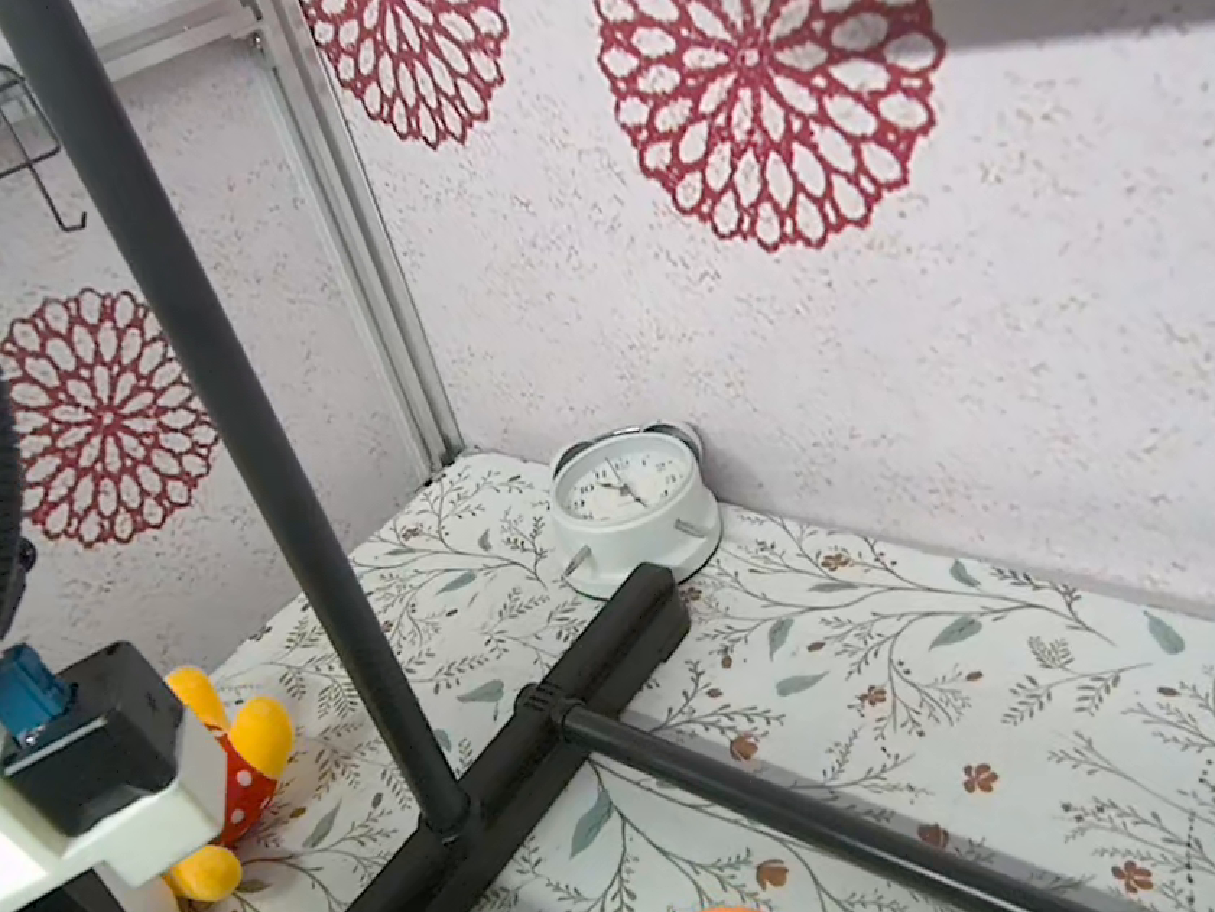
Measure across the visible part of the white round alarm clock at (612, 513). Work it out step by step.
Actual span ≈ 10.7 cm
Edges: (551, 529), (710, 490)
Span in pixels = √((710 − 551)² + (529 − 490)²) = 164 px
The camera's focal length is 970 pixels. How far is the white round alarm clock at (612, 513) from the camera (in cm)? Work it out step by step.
Distance from the camera = focal length × actual span / span in pixels = 970 × 10.7 / 164 = 63.3 cm
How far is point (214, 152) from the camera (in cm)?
71.2
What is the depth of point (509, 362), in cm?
79.6
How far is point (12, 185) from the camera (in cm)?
61.1
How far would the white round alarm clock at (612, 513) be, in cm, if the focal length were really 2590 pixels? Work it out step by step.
Distance from the camera = focal length × actual span / span in pixels = 2590 × 10.7 / 164 = 169.0 cm
